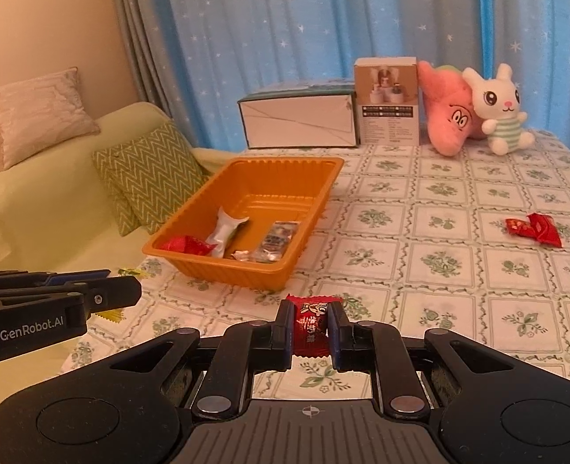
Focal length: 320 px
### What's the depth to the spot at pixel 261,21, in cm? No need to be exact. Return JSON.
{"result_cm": 99}

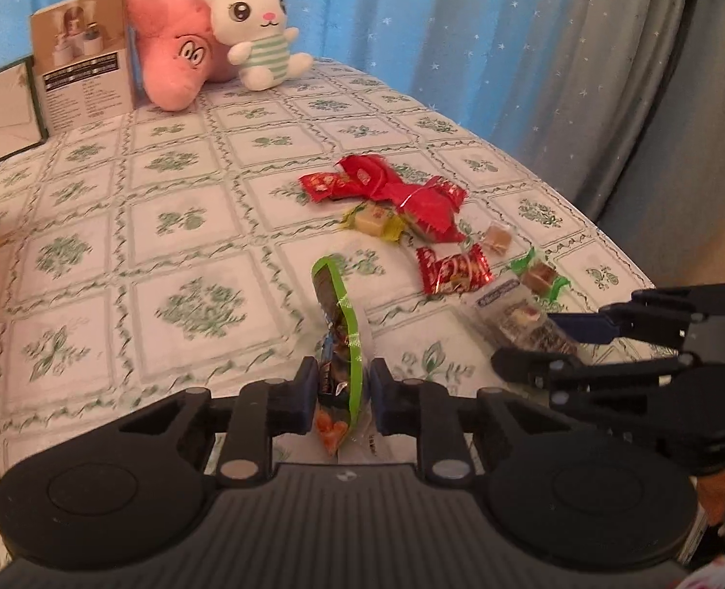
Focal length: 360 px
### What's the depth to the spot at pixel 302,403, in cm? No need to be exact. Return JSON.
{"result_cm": 10}

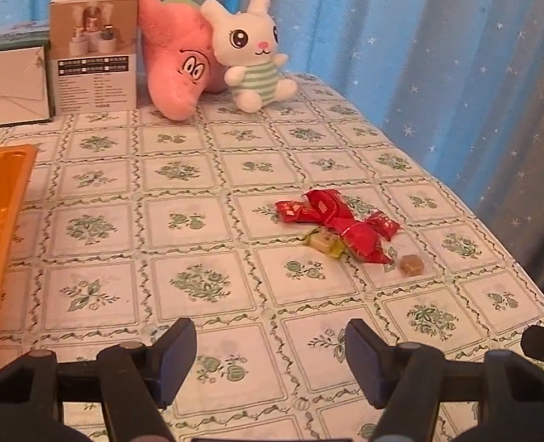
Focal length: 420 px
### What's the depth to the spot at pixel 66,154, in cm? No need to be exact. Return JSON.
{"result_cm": 49}

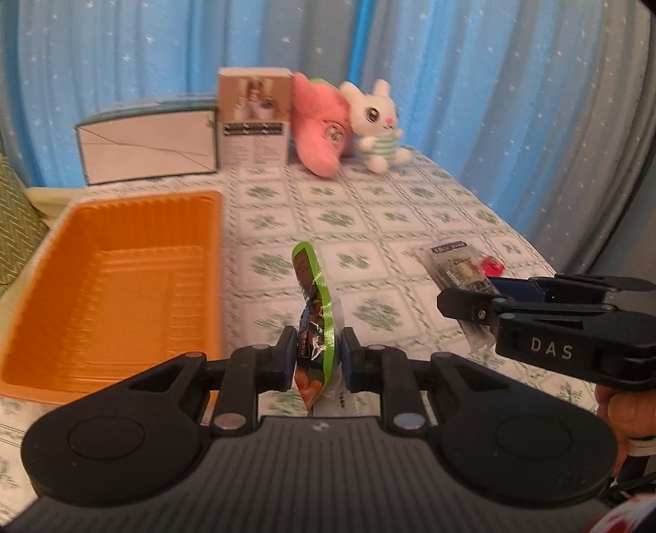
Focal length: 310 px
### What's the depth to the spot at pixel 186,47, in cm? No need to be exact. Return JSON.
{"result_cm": 64}

